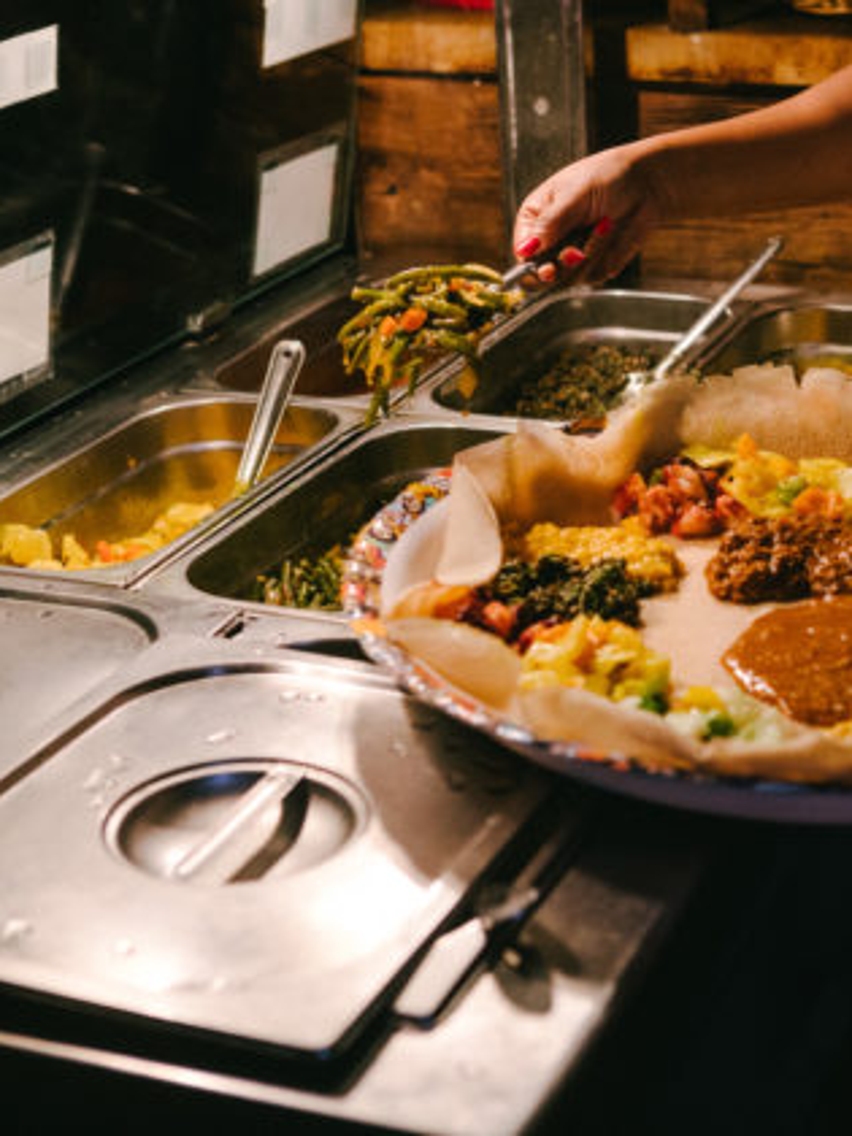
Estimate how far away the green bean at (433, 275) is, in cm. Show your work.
Edges: (387, 277), (496, 274)
Actual size: about 21.0 cm
Apparent size = sqrt((496 - 387)^2 + (277 - 274)^2) = 109 px
Focal length: about 1380 px
Depth = focal length * actual size / apparent size = 1380 * 21.0 / 109 = 265.9 cm
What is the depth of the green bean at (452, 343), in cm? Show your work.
Edges: (429, 335), (481, 339)
Actual size: about 9.6 cm
Apparent size = sqrt((481 - 429)^2 + (339 - 335)^2) = 52 px
Depth = focal length * actual size / apparent size = 1380 * 9.6 / 52 = 254.8 cm
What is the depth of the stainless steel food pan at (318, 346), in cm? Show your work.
Edges: (214, 380), (361, 380)
Actual size: about 36.2 cm
Apparent size = 361 - 214 = 147 px
Depth = focal length * actual size / apparent size = 1380 * 36.2 / 147 = 339.8 cm
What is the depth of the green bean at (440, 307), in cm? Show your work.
Edges: (412, 301), (467, 317)
Actual size: about 10.5 cm
Apparent size = sqrt((467 - 412)^2 + (317 - 301)^2) = 57 px
Depth = focal length * actual size / apparent size = 1380 * 10.5 / 57 = 254.2 cm
